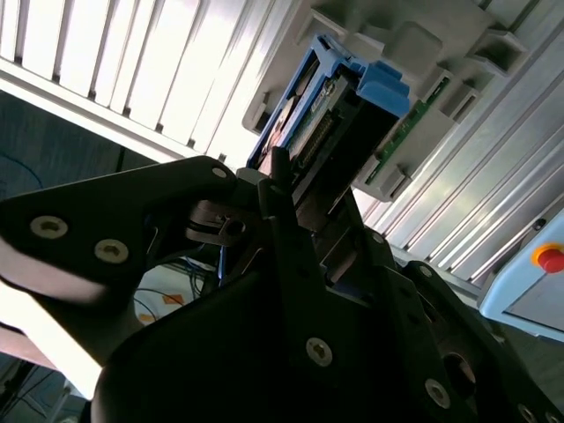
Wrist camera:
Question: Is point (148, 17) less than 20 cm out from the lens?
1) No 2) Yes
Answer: 1

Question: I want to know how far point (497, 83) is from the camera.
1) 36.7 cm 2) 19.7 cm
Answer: 1

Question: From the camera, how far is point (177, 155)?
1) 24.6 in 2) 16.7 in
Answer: 2

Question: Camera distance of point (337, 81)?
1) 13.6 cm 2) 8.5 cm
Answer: 1

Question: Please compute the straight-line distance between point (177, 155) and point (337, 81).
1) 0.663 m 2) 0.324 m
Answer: 2

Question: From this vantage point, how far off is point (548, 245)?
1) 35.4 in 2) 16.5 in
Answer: 2

